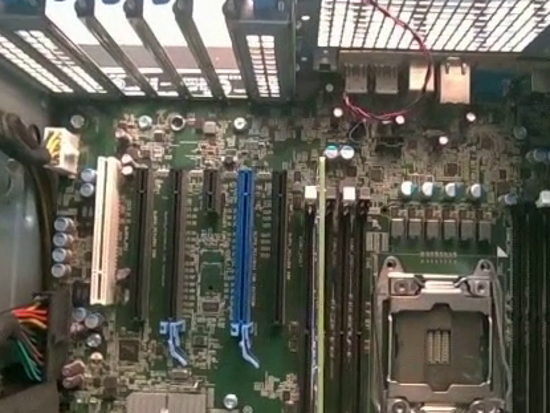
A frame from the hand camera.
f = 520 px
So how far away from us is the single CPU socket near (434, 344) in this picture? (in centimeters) approximately 30 cm
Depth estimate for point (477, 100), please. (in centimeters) approximately 32 cm
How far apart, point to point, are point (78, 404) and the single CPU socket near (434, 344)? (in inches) approximately 8 in
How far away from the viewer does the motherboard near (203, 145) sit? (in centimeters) approximately 32 cm
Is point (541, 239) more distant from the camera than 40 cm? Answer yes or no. no
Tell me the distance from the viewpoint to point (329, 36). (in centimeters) approximately 28 cm
